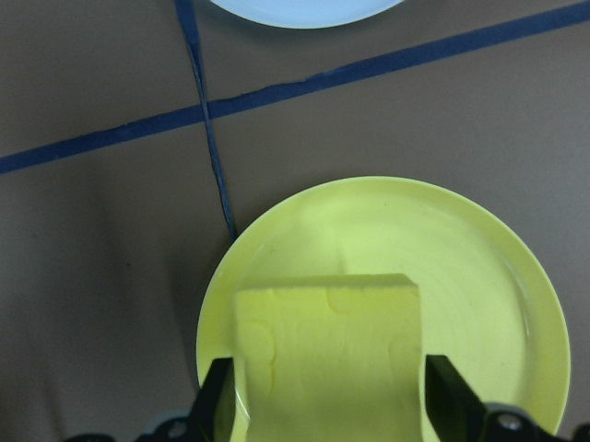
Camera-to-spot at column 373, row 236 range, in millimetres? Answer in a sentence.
As far as I can tell, the spot at column 373, row 236 is 234 mm from the camera.
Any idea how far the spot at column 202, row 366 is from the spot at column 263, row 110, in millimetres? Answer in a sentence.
A straight line from the spot at column 202, row 366 to the spot at column 263, row 110 would be 150 mm long.
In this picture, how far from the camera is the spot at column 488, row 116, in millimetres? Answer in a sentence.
In camera coordinates, the spot at column 488, row 116 has a depth of 231 mm.
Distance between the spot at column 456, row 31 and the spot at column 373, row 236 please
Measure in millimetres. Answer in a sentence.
As the crow flies, the spot at column 456, row 31 to the spot at column 373, row 236 is 119 mm.
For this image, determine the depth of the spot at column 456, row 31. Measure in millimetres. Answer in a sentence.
Looking through the camera, the spot at column 456, row 31 is about 229 mm away.
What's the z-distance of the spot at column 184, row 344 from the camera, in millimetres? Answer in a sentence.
The spot at column 184, row 344 lies at roughly 256 mm from the camera.
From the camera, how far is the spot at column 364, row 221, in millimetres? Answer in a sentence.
Along the camera's viewing axis, the spot at column 364, row 221 is 233 mm out.
